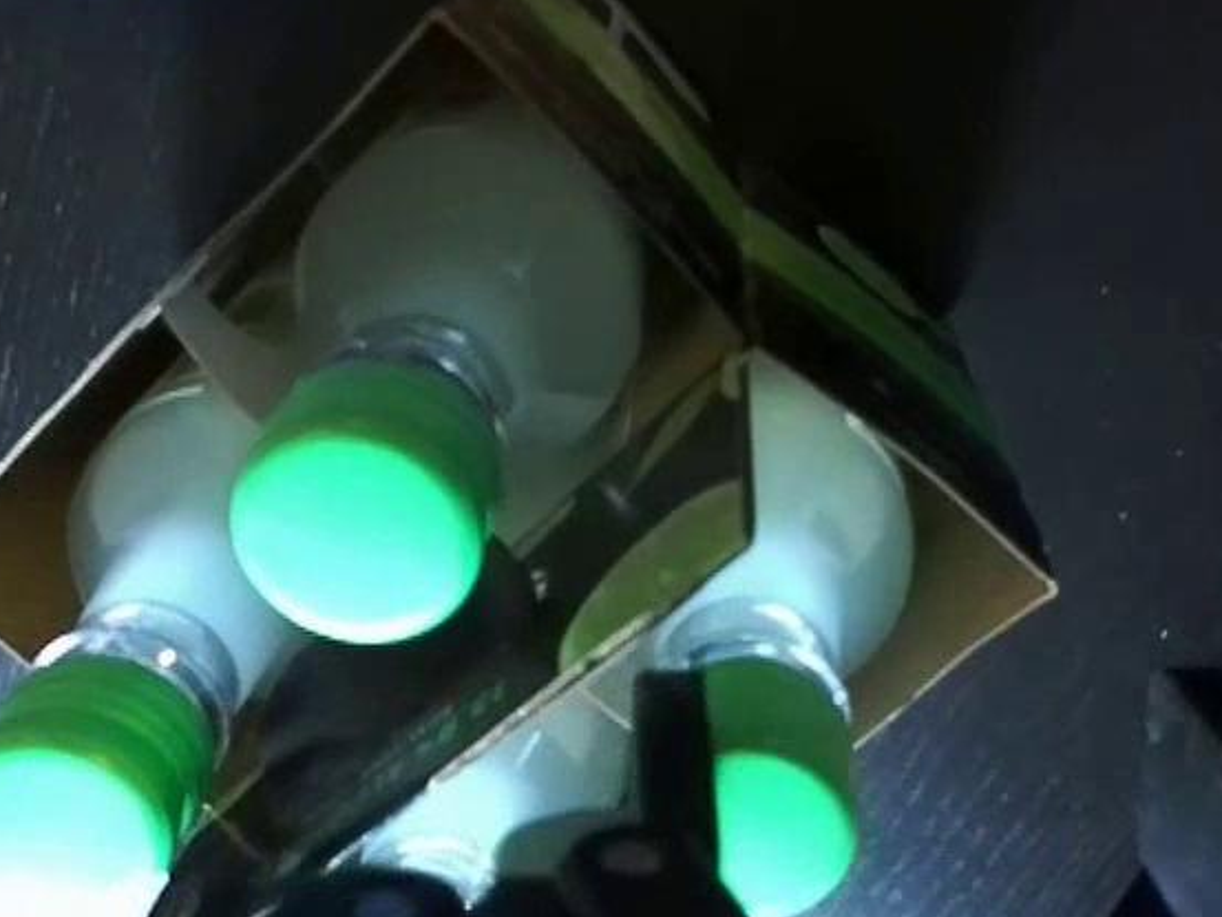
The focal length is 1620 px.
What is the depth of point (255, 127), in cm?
30.5
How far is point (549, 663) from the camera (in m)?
0.166
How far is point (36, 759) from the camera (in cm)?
17.5
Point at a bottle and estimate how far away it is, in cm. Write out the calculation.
Position in the image: (473, 257)
Edges: (296, 275), (542, 465)
Size in pixels = sqrt((542 - 296)^2 + (465 - 275)^2) = 311 px
Physical size ≈ 4.0 cm
Distance from the camera = focal length * physical size / size in pixels = 1620 * 4.0 / 311 = 20.8 cm
